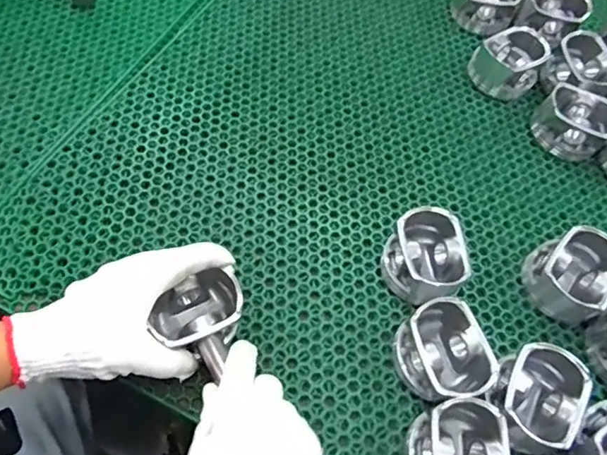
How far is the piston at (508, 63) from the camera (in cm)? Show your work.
Edges: (535, 31), (482, 92)
Actual size ≈ 9.4 cm
Size in pixels = √((535 − 482)² + (92 − 31)²) = 81 px
Focal length ≈ 530 px
Depth = focal length × actual size / size in pixels = 530 × 9.4 / 81 = 61.5 cm
